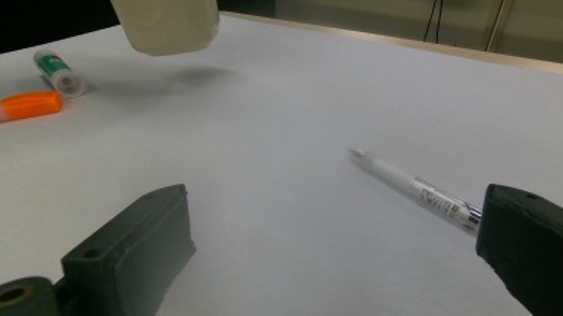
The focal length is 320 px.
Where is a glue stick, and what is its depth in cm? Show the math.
Location: (58, 71)
Opposite edges: (50, 83), (67, 65)
Apparent size = √((67 - 50)² + (83 - 65)²) = 25 px
Physical size ≈ 2.4 cm
Distance = focal length × physical size / apparent size = 320 × 2.4 / 25 = 30.7 cm
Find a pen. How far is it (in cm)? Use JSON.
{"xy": [415, 185], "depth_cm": 19.4}
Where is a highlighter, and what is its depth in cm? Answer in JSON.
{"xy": [25, 108], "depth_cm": 28.4}
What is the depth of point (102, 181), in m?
0.22
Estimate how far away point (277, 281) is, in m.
0.15
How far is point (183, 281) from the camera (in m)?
0.16
